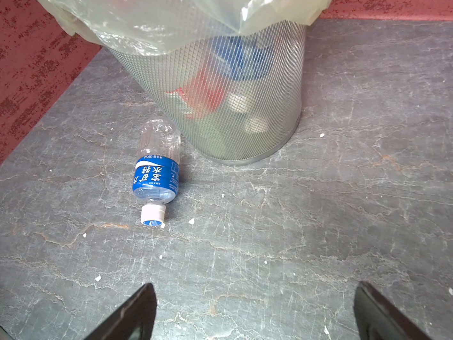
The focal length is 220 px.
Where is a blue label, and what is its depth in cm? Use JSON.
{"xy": [156, 169], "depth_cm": 31.3}
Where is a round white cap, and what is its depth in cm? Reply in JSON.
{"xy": [152, 211], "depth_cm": 30.5}
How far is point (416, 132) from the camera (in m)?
0.32
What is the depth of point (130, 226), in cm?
35.0
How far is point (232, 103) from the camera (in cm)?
23.6
